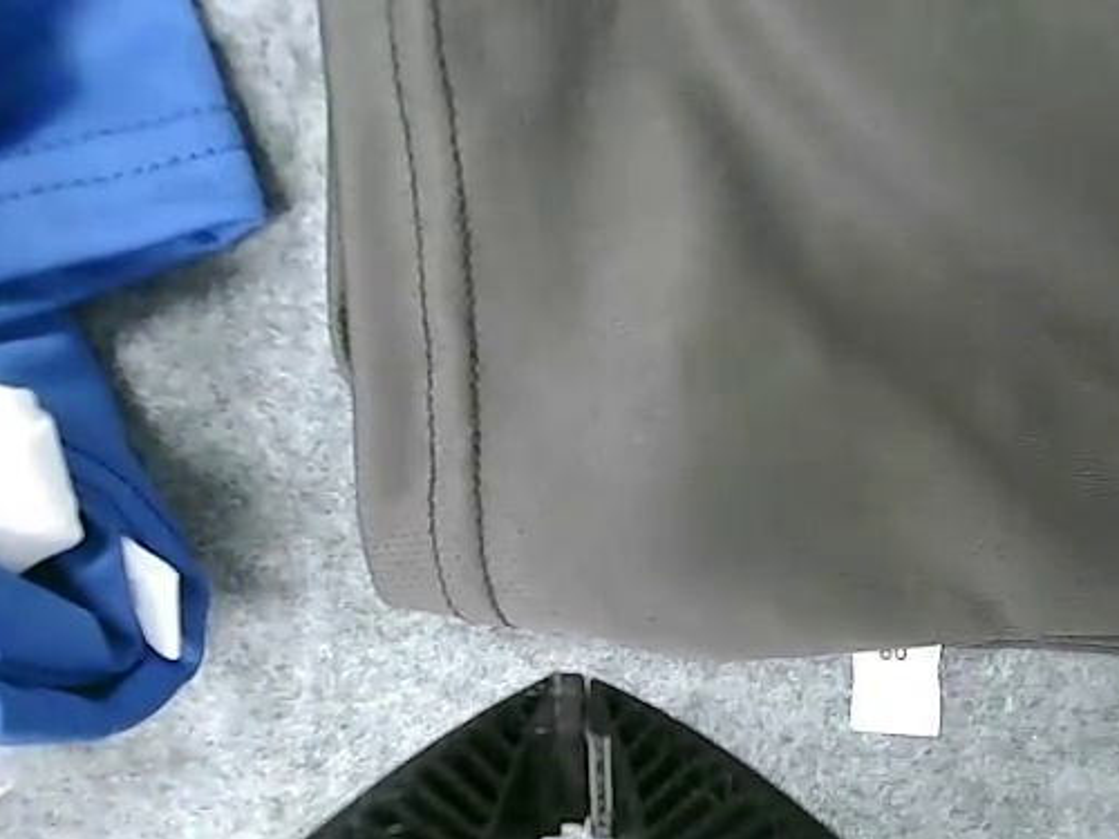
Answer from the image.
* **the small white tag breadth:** 1.6 cm
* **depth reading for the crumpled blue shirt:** 14.3 cm
